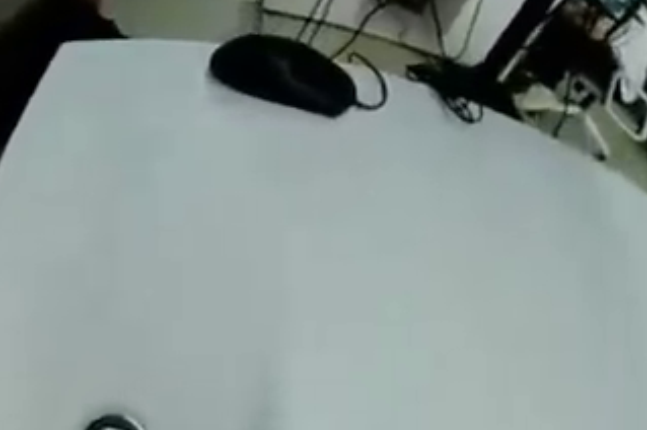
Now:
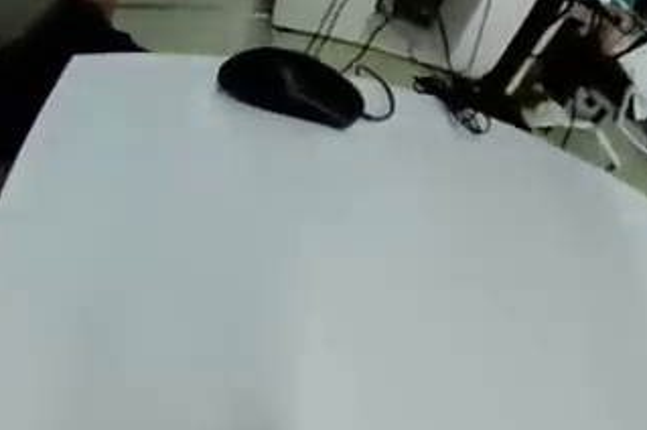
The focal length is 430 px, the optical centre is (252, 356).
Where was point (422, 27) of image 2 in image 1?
[415, 12]
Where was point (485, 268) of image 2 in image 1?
[477, 260]
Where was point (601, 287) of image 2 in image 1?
[591, 279]
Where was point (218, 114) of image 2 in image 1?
[210, 104]
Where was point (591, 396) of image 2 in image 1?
[580, 388]
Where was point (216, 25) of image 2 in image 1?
[205, 7]
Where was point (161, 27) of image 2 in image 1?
[149, 9]
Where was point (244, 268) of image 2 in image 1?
[236, 259]
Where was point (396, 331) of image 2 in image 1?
[388, 323]
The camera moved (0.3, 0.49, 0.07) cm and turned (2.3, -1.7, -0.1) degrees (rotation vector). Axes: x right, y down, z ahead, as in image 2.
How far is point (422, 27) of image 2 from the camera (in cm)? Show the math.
Same point in image 1: (415, 12)
Lens distortion: too large to triangulate
Depth by eye ≈ 161.4 cm
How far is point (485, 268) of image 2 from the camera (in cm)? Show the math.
Same point in image 1: (477, 260)
Lens distortion: too large to triangulate
Depth by eye ≈ 26.8 cm
